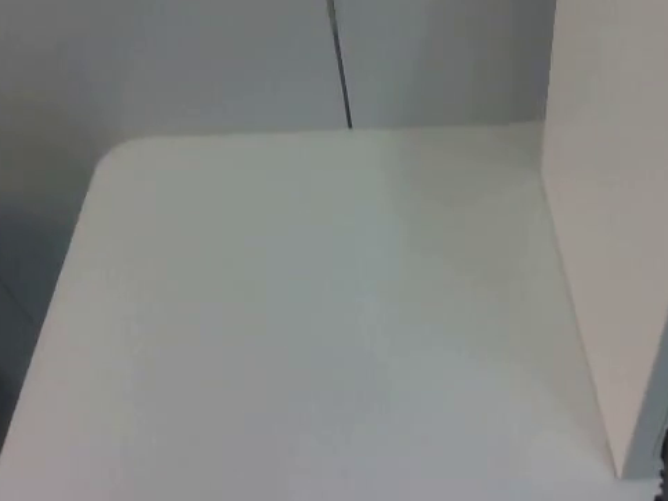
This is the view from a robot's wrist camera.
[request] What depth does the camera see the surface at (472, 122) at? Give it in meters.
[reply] About 0.719 meters
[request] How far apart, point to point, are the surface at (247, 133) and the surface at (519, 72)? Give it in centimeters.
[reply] About 23.6 centimeters
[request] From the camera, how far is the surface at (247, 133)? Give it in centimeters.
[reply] About 73.9 centimeters
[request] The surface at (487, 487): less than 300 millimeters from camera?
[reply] Nope
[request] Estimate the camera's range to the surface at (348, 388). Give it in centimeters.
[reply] About 56.2 centimeters
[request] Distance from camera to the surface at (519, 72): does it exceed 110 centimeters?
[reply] Nope
